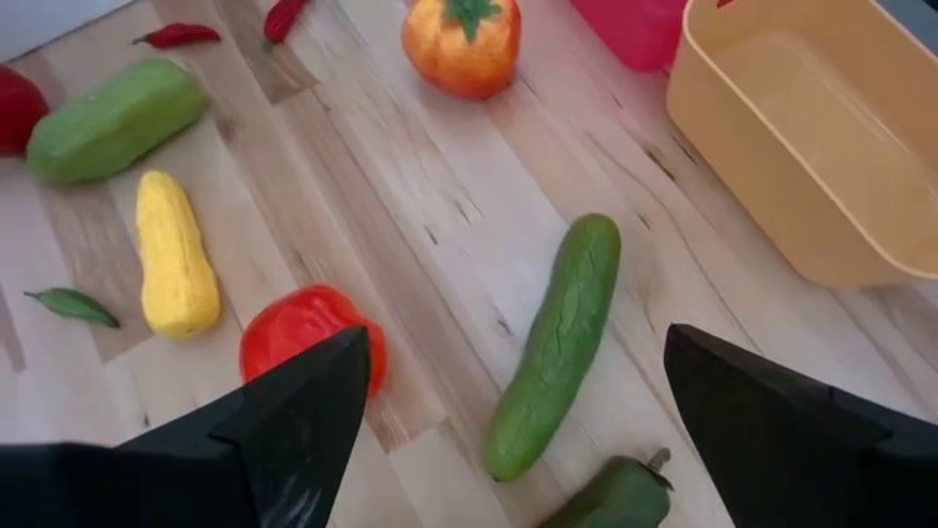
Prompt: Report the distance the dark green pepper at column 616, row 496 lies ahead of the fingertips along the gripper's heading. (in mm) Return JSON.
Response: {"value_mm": 93}

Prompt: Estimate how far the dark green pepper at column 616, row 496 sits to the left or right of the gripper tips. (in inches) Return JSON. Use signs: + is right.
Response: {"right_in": 2.5}

